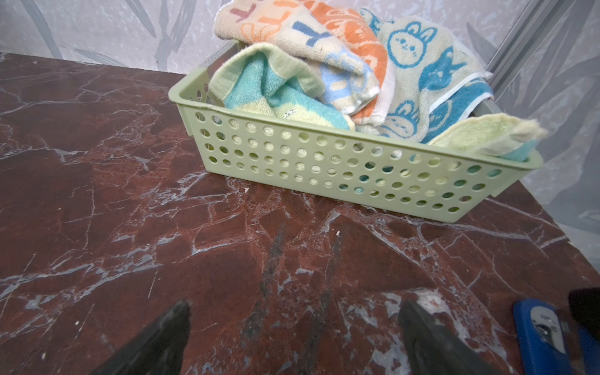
In the wrist camera's image, what's the vertical gap between the cloth at pixel 265,82 and the gripper's pointing direction?
About 3.2 in up.
Identify whether the end effector should move up or down in the wrist image to point at the orange towel at pixel 342,21.
I'd say up.
tool tip to the green basket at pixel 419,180, in tool frame
It's 4.3 in right, 0.5 in up and 4.0 in forward.
How much further along its pointing direction must the tool tip go to reach the level of the cloth at pixel 265,82?
Approx. 4.8 in.
lateral offset of the orange towel at pixel 342,21 from the gripper fingers?
Just about 2.4 in right.
